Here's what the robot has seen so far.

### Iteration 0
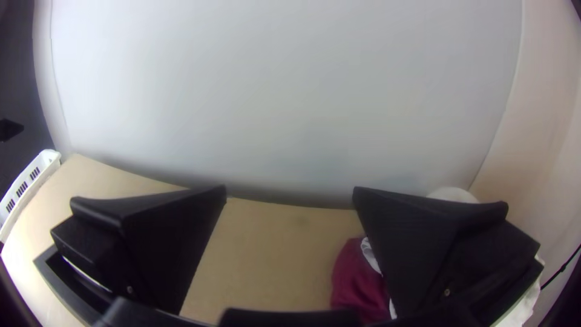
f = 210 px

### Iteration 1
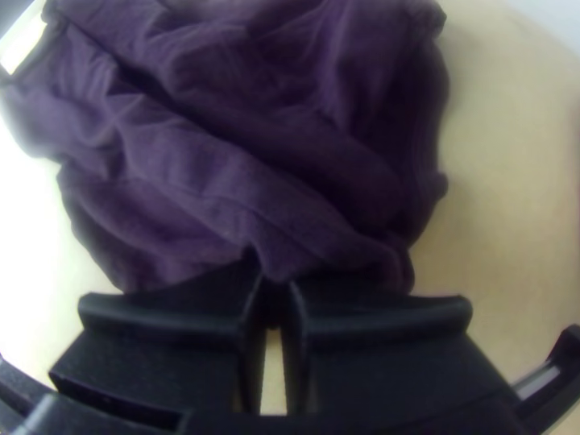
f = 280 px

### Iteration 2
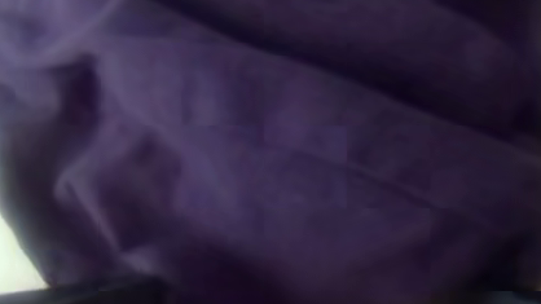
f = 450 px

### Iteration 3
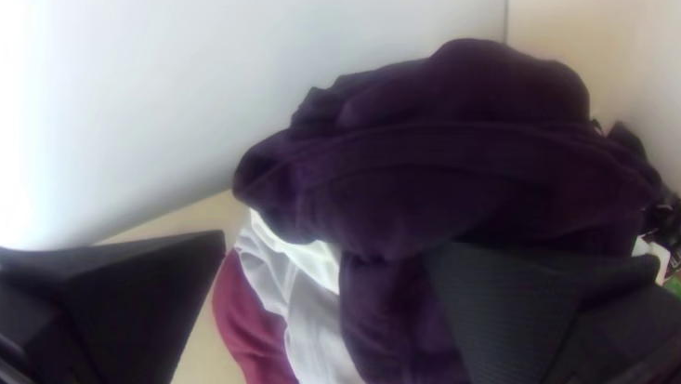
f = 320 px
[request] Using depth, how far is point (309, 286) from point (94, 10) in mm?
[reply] Approximately 403 millimeters.
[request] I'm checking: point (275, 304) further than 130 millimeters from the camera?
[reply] Yes.
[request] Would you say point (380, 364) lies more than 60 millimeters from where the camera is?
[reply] Yes.
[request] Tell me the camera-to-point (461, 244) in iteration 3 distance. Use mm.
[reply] Approximately 83 millimeters.
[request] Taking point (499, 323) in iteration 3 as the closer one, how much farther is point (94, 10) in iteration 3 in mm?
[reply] Approximately 190 millimeters.
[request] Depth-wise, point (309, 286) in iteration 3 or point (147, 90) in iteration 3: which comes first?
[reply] Point (309, 286) in iteration 3.
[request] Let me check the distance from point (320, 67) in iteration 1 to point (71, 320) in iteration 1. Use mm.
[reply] Approximately 226 millimeters.
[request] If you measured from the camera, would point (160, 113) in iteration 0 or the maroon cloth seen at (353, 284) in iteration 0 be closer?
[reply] The maroon cloth seen at (353, 284) in iteration 0.
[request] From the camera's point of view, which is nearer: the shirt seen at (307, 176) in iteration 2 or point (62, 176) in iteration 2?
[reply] The shirt seen at (307, 176) in iteration 2.
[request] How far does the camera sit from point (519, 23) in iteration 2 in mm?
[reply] Approximately 121 millimeters.
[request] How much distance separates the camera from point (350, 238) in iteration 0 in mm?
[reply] Approximately 371 millimeters.
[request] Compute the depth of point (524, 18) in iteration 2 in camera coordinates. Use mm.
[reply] Approximately 122 millimeters.
